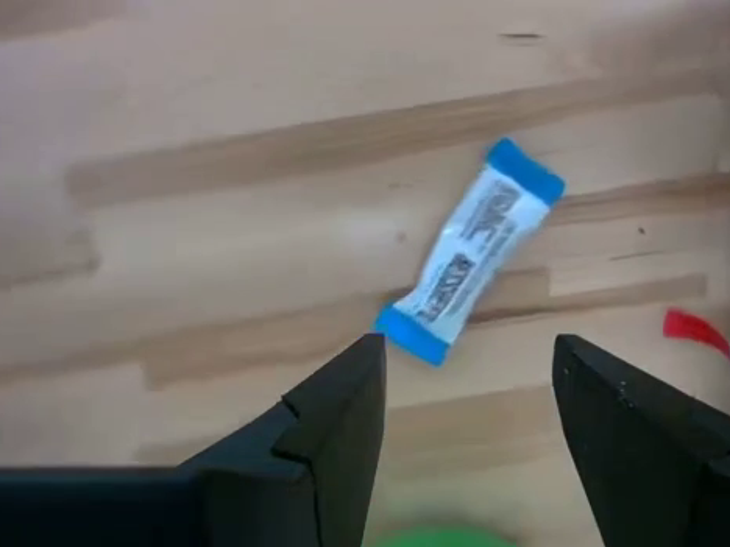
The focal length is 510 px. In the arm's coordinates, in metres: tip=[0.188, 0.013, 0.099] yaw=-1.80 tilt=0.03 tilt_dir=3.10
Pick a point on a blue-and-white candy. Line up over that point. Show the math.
Blue-and-white candy: at (470, 268)
Spot straight below the gripper: (461, 228)
Error right in the image ~ 0.004 m
Error up in the image ~ -0.017 m
Image right, in the arm's axes = (cos(yaw), sin(yaw)) = (cos(-1.80), sin(-1.80)) = (-0.227, -0.974)
Image up, in the arm's axes = (-sin(yaw), cos(yaw)) = (0.974, -0.227)
Move = error right * image right + error up * image up = 0.004 * (-0.227, -0.974) + (-0.017) * (0.974, -0.227) = (-0.017, 0.000) m
Target = tip + move = (0.188, 0.013) + (-0.017, 0.000) = (0.171, 0.013) m
Length of the move = sqrt((-0.017)**2 + 0.000**2) = 0.017 m
Lined up already (within 0.02 m)? 0.017 < 0.02, so yes
